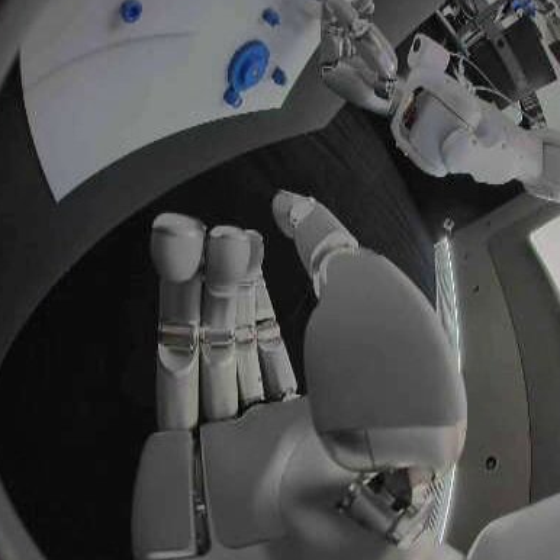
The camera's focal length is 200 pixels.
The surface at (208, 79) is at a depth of 174 millimetres.
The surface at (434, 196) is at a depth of 1948 millimetres.
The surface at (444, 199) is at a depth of 1860 millimetres.
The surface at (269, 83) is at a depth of 256 millimetres.
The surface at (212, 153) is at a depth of 320 millimetres.
